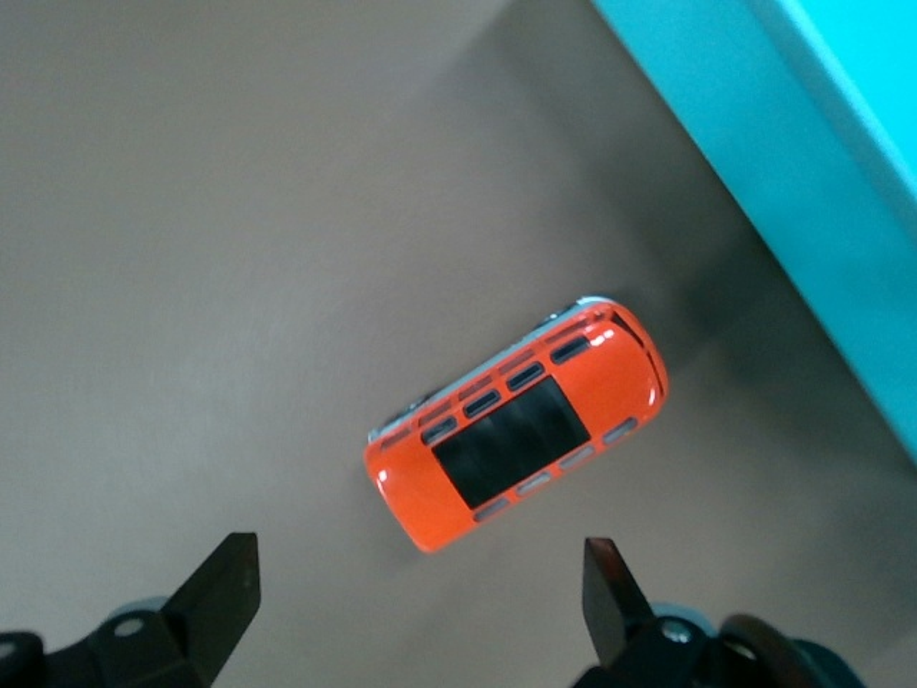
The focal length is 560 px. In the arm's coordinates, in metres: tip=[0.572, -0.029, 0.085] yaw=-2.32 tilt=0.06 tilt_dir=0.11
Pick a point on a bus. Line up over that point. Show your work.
Bus: pixel (519, 443)
Spot straight below the gripper: (436, 501)
Gap right in the image: about 0.030 m
Gap up in the image: about 0.022 m
Image right, in the arm's axes = (cos(yaw), sin(yaw)) = (cos(-2.32), sin(-2.32)) = (-0.681, -0.732)
Image up, in the arm's axes = (-sin(yaw), cos(yaw)) = (0.732, -0.681)
Move = gap right * image right + gap up * image up = 0.030 * (-0.681, -0.732) + 0.022 * (0.732, -0.681) = (-0.004, -0.037) m
Target = tip + move = (0.572, -0.029) + (-0.004, -0.037) = (0.568, -0.066) m
Distance to move = sqrt((-0.004)^2 + (-0.037)^2) = 0.037 m
Already lined up (within 0.02 m)? 0.037 >= 0.02, so no
